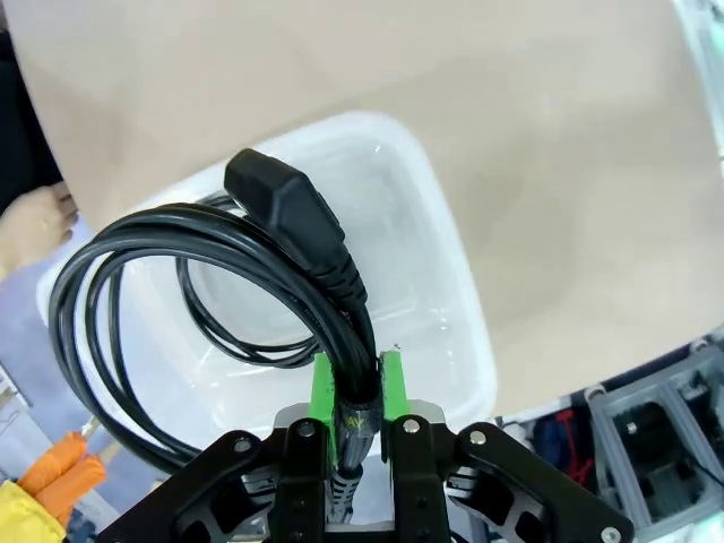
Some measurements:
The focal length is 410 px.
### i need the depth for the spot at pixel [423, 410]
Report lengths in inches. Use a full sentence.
From where the picture was taken, the spot at pixel [423, 410] is about 4.5 in away.

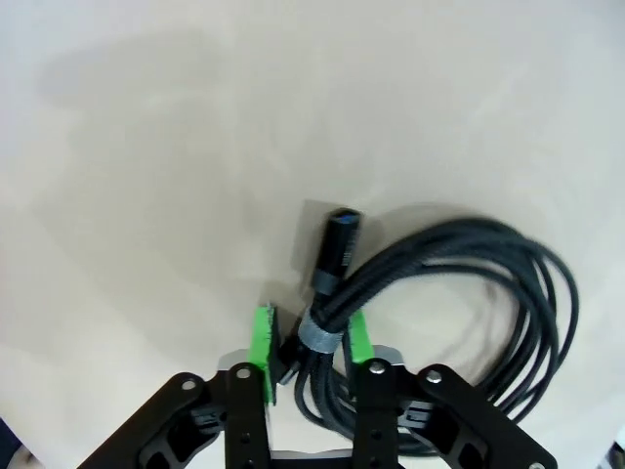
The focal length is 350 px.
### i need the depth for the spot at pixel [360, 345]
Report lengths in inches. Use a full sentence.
From where the picture was taken, the spot at pixel [360, 345] is about 4.7 in away.

